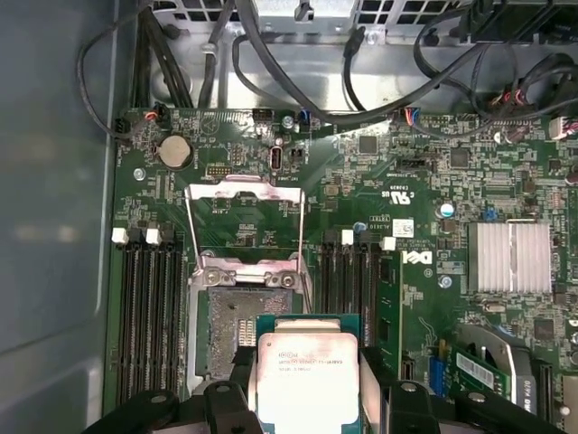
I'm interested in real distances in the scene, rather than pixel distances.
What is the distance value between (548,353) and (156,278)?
24.6cm

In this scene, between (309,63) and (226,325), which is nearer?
(226,325)

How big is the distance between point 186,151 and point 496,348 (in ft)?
0.651

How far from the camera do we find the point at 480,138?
0.228 meters

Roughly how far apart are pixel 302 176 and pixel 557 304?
0.176 m

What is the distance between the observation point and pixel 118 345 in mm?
220

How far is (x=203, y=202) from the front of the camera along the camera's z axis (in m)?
0.228

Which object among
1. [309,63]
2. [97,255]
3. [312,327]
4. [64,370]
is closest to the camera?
[312,327]

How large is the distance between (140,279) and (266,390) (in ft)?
0.378

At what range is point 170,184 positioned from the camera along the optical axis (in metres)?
0.229

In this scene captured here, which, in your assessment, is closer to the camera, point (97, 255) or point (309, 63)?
point (97, 255)

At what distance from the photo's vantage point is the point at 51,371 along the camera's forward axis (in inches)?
6.97

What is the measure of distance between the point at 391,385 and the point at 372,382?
13 millimetres

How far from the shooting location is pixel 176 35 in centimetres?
25.2

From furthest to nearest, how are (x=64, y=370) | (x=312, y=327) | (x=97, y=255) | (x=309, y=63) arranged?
1. (x=309, y=63)
2. (x=97, y=255)
3. (x=64, y=370)
4. (x=312, y=327)

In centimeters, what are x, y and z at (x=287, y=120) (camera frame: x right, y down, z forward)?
(0.1, -6.4, 22.9)

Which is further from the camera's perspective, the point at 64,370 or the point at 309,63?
the point at 309,63

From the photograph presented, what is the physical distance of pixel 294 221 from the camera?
0.742 feet

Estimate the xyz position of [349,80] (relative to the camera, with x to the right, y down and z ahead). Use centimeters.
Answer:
(4.2, -9.3, 23.6)

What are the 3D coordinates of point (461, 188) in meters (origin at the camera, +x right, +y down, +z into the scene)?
(0.110, -0.021, 0.226)

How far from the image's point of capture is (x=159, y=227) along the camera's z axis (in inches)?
8.95

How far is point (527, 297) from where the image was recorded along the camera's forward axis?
220 millimetres

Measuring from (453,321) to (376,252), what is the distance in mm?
66
